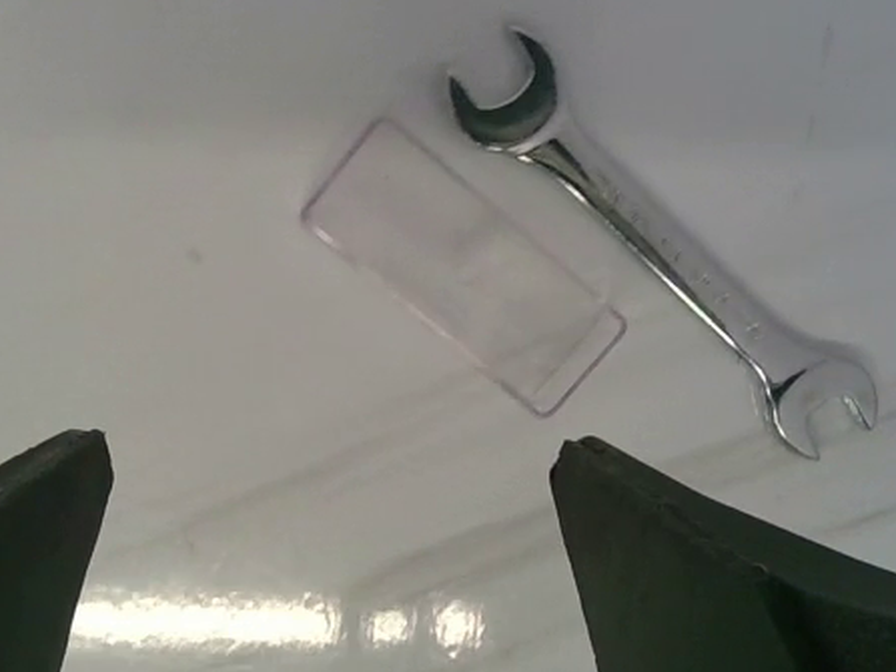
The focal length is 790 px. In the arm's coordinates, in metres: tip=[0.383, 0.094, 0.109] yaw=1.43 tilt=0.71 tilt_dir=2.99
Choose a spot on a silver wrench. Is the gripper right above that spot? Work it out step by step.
Silver wrench: at (802, 372)
Spot straight below the gripper: (328, 363)
Offset right in the picture ~ 0.148 m
Offset up in the picture ~ -0.003 m
Picture right, in the arm's axes = (cos(yaw), sin(yaw)) = (cos(1.43), sin(1.43)) = (0.140, 0.990)
Picture up, in the arm's axes = (-sin(yaw), cos(yaw)) = (-0.990, 0.140)
Move = offset right * picture right + offset up * picture up = 0.148 * (0.140, 0.990) + (-0.003) * (-0.990, 0.140) = (0.024, 0.146) m
Goal = tip + move = (0.383, 0.094) + (0.024, 0.146) = (0.407, 0.240) m
Distance to move = sqrt(0.024**2 + 0.146**2) = 0.148 m
Lined up (within 0.02 m)? 0.148 >= 0.02, so no
